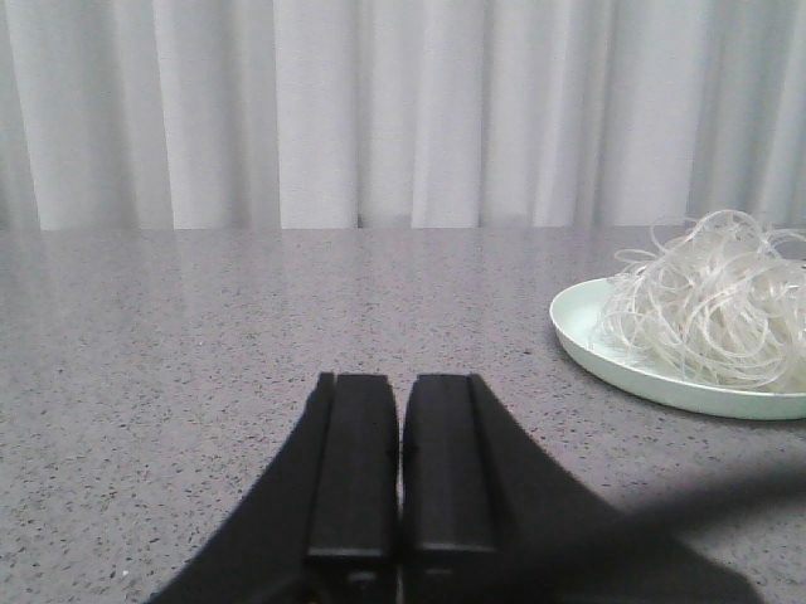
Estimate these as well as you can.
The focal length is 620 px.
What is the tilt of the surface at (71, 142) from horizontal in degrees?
87 deg
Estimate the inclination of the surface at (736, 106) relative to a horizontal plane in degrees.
88 deg
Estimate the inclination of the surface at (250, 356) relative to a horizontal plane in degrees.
0 deg
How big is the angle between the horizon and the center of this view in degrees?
20 deg
